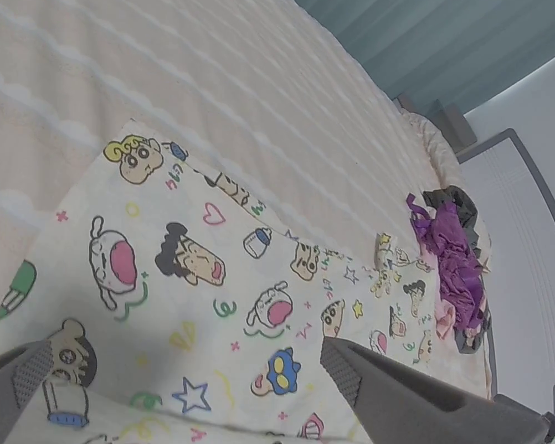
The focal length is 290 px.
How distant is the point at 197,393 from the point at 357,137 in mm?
601

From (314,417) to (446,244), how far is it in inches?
22.98

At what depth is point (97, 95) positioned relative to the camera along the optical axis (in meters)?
0.200

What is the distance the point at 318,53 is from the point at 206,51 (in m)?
0.510

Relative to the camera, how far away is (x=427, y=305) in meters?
0.494

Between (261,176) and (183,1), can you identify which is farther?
(183,1)

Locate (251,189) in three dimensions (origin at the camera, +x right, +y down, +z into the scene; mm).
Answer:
(-27, -34, 302)

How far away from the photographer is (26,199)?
13.4 cm

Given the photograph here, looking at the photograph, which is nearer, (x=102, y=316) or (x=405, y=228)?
(x=102, y=316)

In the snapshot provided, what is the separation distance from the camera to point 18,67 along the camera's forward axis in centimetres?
14.9

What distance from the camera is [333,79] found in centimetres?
71.7

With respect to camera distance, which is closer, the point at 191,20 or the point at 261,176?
the point at 261,176

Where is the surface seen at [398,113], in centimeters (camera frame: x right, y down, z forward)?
(54.1, -44.9, 121.1)

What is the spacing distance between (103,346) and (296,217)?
251 mm

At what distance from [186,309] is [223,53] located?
362mm

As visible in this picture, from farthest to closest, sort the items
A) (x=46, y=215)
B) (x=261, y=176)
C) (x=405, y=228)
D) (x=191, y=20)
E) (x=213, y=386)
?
(x=405, y=228)
(x=191, y=20)
(x=261, y=176)
(x=213, y=386)
(x=46, y=215)

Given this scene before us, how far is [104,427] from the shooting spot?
4.72 inches

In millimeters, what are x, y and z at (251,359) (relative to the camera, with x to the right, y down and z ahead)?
(-16, 109, 220)

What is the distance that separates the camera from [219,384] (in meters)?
0.187

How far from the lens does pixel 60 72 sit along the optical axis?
179 millimetres

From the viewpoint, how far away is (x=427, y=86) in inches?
63.31

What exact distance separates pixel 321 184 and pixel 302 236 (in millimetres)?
115

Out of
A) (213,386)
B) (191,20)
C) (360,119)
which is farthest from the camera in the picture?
(360,119)
